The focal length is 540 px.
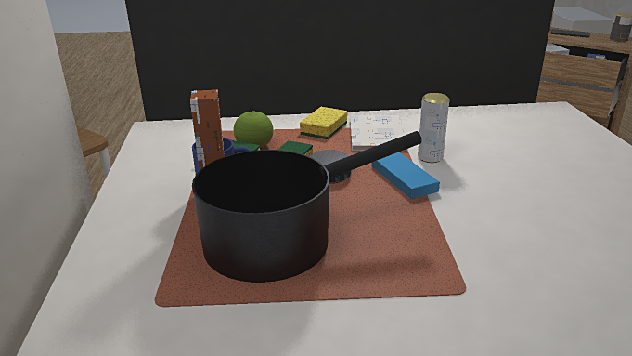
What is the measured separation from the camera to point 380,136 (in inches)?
46.51

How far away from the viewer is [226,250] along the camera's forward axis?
0.752 metres

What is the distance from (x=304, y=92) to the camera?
4.933 ft

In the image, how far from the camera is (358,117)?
1280mm

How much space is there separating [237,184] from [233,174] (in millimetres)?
21

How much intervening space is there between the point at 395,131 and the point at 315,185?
0.399m

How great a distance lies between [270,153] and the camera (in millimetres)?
886

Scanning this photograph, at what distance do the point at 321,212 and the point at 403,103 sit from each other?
857mm

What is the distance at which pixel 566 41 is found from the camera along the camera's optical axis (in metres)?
2.272

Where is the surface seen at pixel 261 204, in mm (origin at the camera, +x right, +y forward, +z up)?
(-94, 927, -46)

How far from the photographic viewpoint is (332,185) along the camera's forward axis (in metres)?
1.015

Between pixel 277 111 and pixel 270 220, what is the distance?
841mm

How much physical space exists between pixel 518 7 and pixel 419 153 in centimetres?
63.7

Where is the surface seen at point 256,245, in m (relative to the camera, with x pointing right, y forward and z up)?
(-0.081, 0.735, -0.092)

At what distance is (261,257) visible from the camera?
744 millimetres

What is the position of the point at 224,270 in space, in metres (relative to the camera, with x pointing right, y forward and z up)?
(-0.131, 0.776, -0.133)

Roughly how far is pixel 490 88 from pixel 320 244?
977 mm

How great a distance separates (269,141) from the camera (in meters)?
1.156
